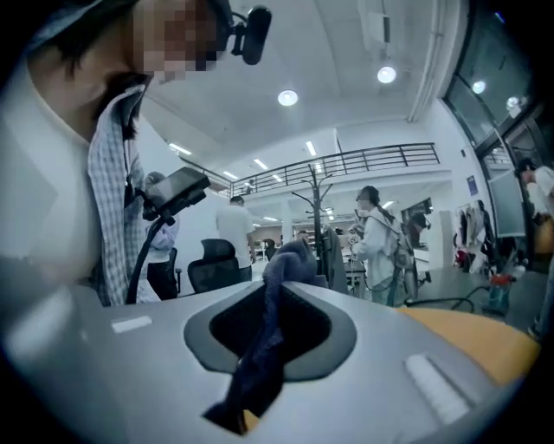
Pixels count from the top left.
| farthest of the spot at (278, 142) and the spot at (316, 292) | spot at (278, 142) |
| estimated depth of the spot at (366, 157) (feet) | 7 |
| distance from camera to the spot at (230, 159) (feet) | 11 |
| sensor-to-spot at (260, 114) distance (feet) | 7 |
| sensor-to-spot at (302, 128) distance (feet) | 8 |
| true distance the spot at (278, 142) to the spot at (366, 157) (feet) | 6 |
